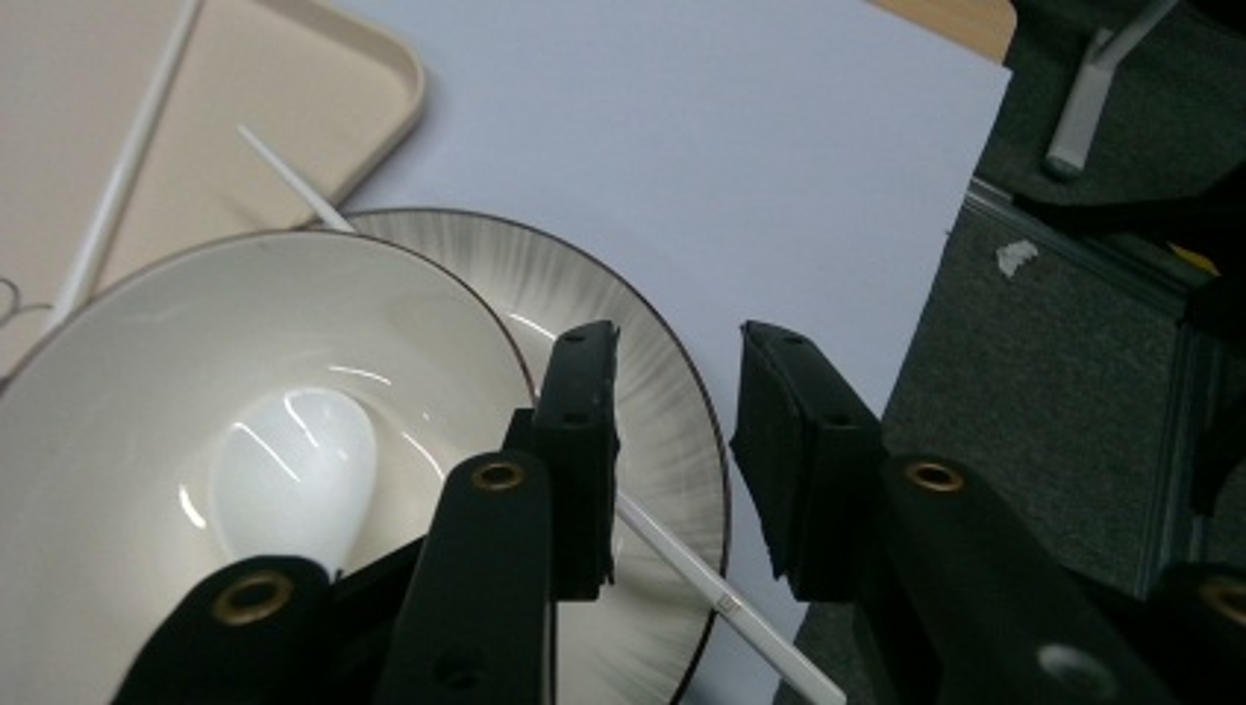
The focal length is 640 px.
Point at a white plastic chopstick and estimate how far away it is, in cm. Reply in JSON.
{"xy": [83, 271], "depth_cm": 21.8}
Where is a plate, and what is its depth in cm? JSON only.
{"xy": [633, 635], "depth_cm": 17.4}
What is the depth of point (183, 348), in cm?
15.7
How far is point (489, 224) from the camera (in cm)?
20.9
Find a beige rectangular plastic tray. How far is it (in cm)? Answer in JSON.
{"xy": [292, 69], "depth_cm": 26.7}
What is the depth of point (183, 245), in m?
0.227
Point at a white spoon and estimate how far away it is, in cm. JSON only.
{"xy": [292, 480], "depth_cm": 17.0}
